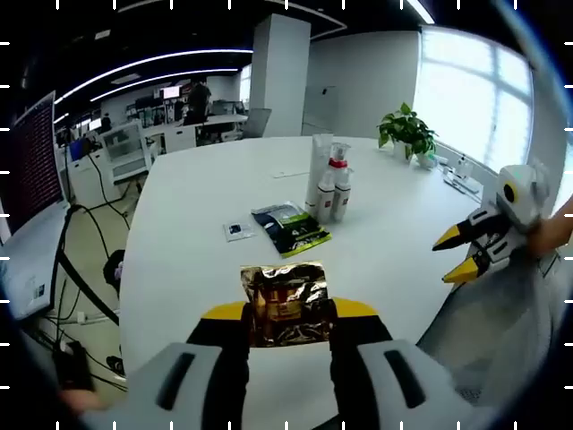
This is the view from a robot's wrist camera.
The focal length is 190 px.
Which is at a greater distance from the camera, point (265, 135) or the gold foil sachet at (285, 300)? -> Point (265, 135)
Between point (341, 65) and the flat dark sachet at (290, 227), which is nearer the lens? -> The flat dark sachet at (290, 227)
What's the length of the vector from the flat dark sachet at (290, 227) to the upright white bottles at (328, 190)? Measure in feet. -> About 0.4 ft
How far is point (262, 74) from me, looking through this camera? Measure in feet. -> About 7.4 ft
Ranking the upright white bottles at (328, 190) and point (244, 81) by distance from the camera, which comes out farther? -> Point (244, 81)
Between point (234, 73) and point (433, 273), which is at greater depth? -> Point (234, 73)
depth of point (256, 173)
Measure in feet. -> About 2.1 ft
